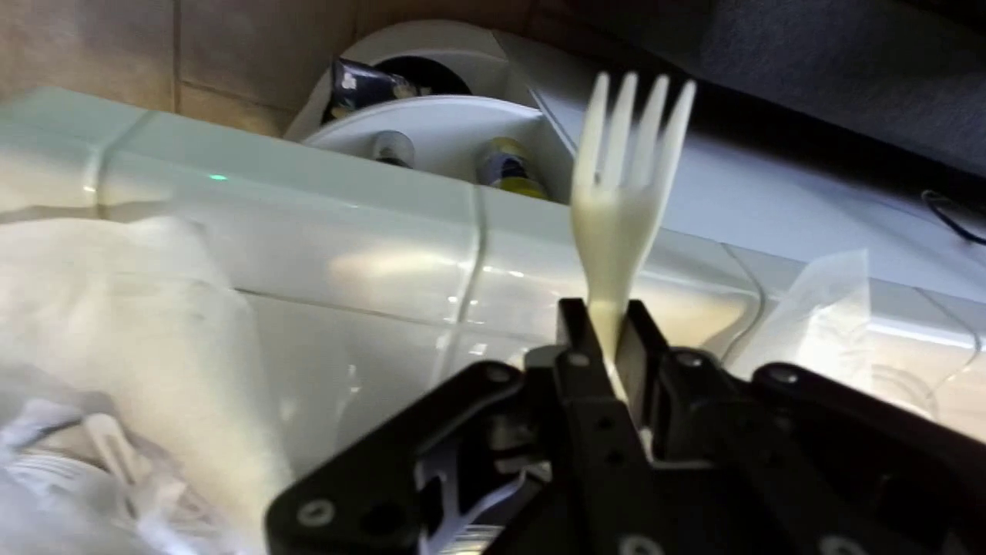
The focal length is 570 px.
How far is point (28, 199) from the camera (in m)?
0.221
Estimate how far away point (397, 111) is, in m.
0.545
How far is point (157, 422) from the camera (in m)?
0.292
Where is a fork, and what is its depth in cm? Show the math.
Pixel: (618, 201)
Edges: (571, 220), (654, 239)
Size in the image = √((654 − 571)² + (239 − 220)²) = 85 px
Real size ≈ 2.5 cm
Depth = focal length × real size ÷ size in the image = 570 × 2.5 ÷ 85 = 16.8 cm
